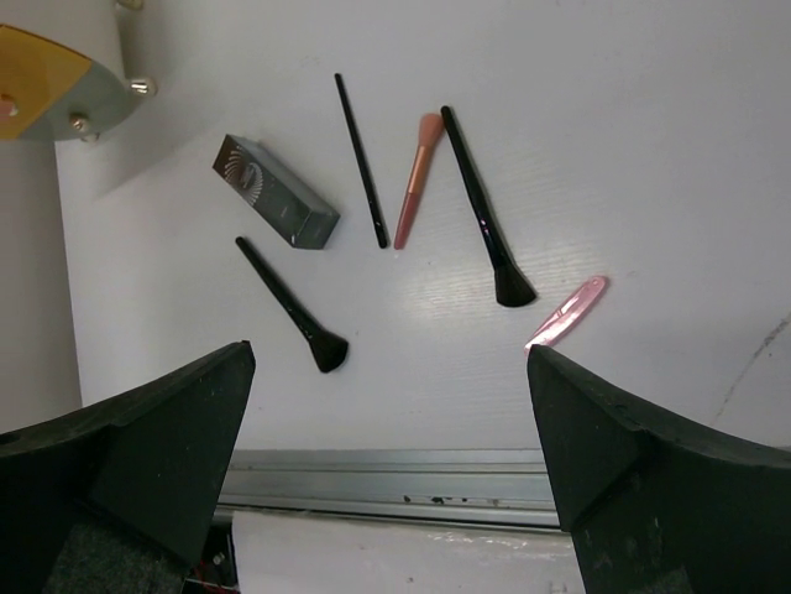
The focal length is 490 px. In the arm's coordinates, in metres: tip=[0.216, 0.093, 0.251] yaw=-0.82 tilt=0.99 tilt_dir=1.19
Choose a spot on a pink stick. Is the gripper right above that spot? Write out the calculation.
Pink stick: pixel (566, 311)
Where the gripper would land: (581, 318)
Error right in the picture ≈ -0.011 m
Error up in the picture ≈ 0.005 m
Picture right, in the arm's axes = (cos(yaw), sin(yaw)) = (cos(-0.82), sin(-0.82)) = (0.682, -0.731)
Picture up, in the arm's axes = (-sin(yaw), cos(yaw)) = (0.731, 0.682)
Move = error right × picture right + error up × picture up = -0.011 × (0.682, -0.731) + 0.005 × (0.731, 0.682) = (-0.004, 0.011) m
New position = tip + move = (0.216, 0.093) + (-0.004, 0.011) = (0.212, 0.104) m
Distance to move = √((-0.004)² + 0.011²) = 0.012 m
Lined up (within 0.02 m)? 0.012 < 0.02, so yes
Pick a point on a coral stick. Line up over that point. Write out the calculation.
Coral stick: pixel (417, 175)
Where the gripper would land: (581, 318)
Error right in the picture ≈ -0.133 m
Error up in the picture ≈ 0.116 m
Picture right, in the arm's axes = (cos(yaw), sin(yaw)) = (cos(-0.82), sin(-0.82)) = (0.682, -0.731)
Picture up, in the arm's axes = (-sin(yaw), cos(yaw)) = (0.731, 0.682)
Move = error right × picture right + error up × picture up = -0.133 × (0.682, -0.731) + 0.116 × (0.731, 0.682) = (-0.006, 0.176) m
New position = tip + move = (0.216, 0.093) + (-0.006, 0.176) = (0.210, 0.269) m
Distance to move = √((-0.006)² + 0.176²) = 0.176 m
Lined up before the move (within 0.02 m)? 0.176 ≥ 0.02, so no
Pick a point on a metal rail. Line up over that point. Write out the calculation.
Metal rail: pixel (396, 477)
Where the gripper would land: (581, 318)
Error right in the picture ≈ -0.166 m
Error up in the picture ≈ -0.153 m
Picture right, in the arm's axes = (cos(yaw), sin(yaw)) = (cos(-0.82), sin(-0.82)) = (0.682, -0.731)
Picture up, in the arm's axes = (-sin(yaw), cos(yaw)) = (0.731, 0.682)
Move = error right × picture right + error up × picture up = -0.166 × (0.682, -0.731) + (-0.153) × (0.731, 0.682) = (-0.225, 0.017) m
New position = tip + move = (0.216, 0.093) + (-0.225, 0.017) = (-0.009, 0.110) m
Distance to move = √((-0.225)² + 0.017²) = 0.226 m
Lined up before the move (within 0.02 m)? 0.226 ≥ 0.02, so no
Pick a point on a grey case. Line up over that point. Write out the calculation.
Grey case: pixel (274, 206)
Where the gripper would land: (581, 318)
Error right in the picture ≈ -0.267 m
Error up in the picture ≈ 0.097 m
Picture right, in the arm's axes = (cos(yaw), sin(yaw)) = (cos(-0.82), sin(-0.82)) = (0.682, -0.731)
Picture up, in the arm's axes = (-sin(yaw), cos(yaw)) = (0.731, 0.682)
Move = error right × picture right + error up × picture up = -0.267 × (0.682, -0.731) + 0.097 × (0.731, 0.682) = (-0.111, 0.261) m
New position = tip + move = (0.216, 0.093) + (-0.111, 0.261) = (0.105, 0.354) m
Distance to move = √((-0.111)² + 0.261²) = 0.284 m
Lined up before the move (within 0.02 m)? 0.284 ≥ 0.02, so no
